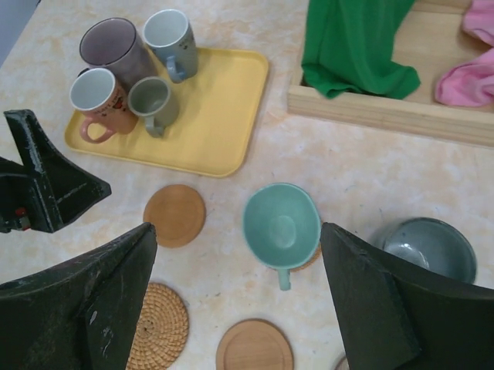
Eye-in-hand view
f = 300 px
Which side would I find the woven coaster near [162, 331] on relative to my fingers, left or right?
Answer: Left
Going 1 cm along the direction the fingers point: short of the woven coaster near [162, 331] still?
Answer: Yes
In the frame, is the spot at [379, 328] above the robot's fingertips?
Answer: No
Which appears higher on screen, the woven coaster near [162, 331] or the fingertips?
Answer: The fingertips
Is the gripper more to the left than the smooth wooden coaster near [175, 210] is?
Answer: No
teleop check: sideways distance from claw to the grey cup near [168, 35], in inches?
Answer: Left by 4.4 in
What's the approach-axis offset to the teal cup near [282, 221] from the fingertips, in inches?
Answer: Approximately 5.3 in
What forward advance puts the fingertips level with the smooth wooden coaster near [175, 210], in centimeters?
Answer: Approximately 16.7 cm
